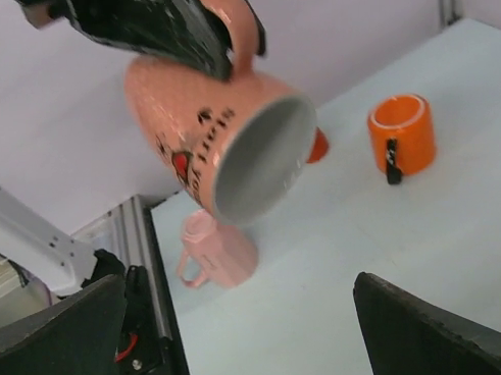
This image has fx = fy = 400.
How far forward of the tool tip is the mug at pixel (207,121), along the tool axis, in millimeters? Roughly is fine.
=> 56 mm from the fingertips.
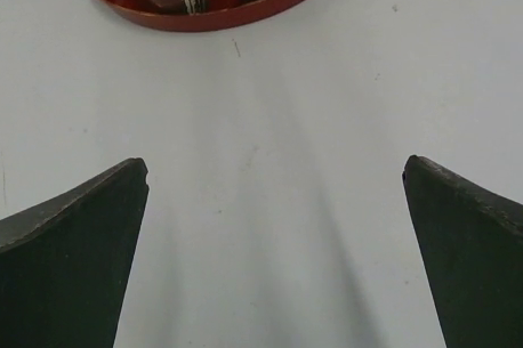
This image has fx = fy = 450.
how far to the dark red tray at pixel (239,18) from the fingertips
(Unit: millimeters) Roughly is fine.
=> The gap is 247 mm.
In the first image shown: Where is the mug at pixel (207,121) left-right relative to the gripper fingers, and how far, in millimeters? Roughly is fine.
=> Approximately 13 mm left.
